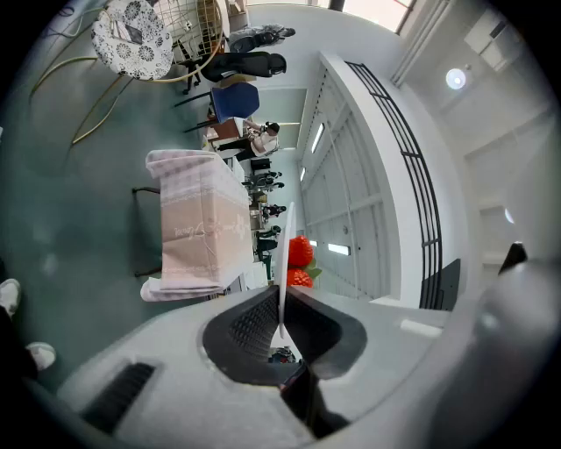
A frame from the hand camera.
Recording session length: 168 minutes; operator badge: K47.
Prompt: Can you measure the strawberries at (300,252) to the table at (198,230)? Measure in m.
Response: 0.53 m

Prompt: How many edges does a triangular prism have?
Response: Nine edges

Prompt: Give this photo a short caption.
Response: Gripper view of a busy indoor hall

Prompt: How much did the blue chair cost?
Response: I can't tell the blue chair's price from the photo.

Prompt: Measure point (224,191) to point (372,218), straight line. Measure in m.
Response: 2.51 m

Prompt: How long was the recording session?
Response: The recording session was 168 minutes long.

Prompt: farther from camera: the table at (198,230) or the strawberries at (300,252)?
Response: the table

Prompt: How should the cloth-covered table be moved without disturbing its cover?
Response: Lift it by the frame under the cloth and keep it level, rather than pulling on the fabric.

